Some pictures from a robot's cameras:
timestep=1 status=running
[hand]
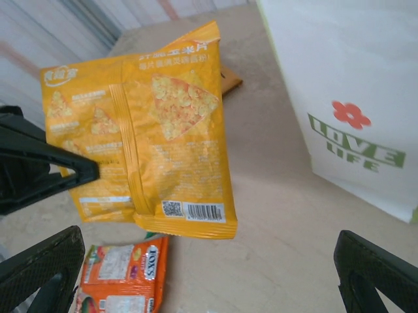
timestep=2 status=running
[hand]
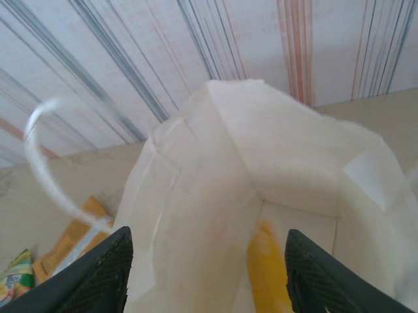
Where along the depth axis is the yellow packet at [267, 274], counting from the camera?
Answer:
34.8 cm
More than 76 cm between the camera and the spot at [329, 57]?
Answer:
no
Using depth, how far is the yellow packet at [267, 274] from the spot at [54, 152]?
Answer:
59.0 cm
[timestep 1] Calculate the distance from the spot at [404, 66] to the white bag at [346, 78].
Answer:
3.3 cm
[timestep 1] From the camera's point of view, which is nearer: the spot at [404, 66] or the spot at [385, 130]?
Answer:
the spot at [404, 66]
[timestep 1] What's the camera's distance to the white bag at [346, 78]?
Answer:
13.8 cm
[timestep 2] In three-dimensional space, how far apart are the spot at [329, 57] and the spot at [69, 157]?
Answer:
61.7 cm
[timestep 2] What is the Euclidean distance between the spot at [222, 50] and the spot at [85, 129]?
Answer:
35.5 cm
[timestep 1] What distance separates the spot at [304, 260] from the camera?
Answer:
28.2 cm
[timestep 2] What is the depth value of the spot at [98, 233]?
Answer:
46.5 cm
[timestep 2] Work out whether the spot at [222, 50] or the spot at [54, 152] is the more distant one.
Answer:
the spot at [54, 152]
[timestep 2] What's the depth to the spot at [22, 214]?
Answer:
60.2 cm
